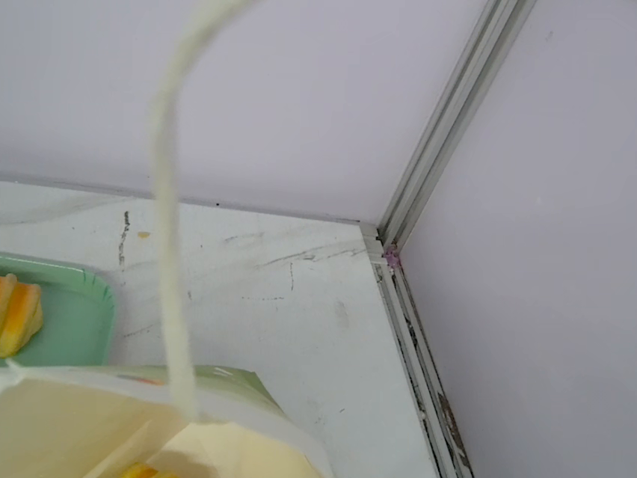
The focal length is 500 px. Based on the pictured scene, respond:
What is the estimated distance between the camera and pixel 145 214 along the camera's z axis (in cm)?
54.1

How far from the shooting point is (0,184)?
0.51 m

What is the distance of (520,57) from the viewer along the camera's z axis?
0.49 m

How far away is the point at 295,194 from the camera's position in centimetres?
62.5

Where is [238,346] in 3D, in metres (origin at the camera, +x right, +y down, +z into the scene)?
(-0.073, 0.094, 0.468)

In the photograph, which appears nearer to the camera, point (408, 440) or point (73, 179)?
point (408, 440)

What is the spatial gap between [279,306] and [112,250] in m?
0.17

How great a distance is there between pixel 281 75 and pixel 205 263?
0.645 ft

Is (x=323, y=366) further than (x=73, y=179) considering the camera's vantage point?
No

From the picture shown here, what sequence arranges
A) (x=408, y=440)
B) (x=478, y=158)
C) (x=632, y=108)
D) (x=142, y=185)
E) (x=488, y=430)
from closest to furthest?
1. (x=632, y=108)
2. (x=408, y=440)
3. (x=488, y=430)
4. (x=478, y=158)
5. (x=142, y=185)

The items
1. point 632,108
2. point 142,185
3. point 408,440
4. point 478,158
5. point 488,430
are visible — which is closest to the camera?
point 632,108

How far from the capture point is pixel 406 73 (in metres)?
0.55

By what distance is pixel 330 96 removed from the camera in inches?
21.54

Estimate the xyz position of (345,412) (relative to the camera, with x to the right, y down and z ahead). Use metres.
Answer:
(0.026, 0.148, 0.455)

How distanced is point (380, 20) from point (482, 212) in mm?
211

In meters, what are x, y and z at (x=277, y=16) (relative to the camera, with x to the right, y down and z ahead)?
(-0.038, -0.196, 0.482)

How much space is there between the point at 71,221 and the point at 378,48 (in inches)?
13.71

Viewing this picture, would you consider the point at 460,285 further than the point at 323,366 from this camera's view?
Yes

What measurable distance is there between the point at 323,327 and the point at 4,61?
0.37 meters

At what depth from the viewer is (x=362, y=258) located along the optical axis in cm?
60.2

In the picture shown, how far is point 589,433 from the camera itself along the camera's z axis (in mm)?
383

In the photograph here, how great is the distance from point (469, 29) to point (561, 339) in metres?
0.31

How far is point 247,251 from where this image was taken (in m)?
0.55
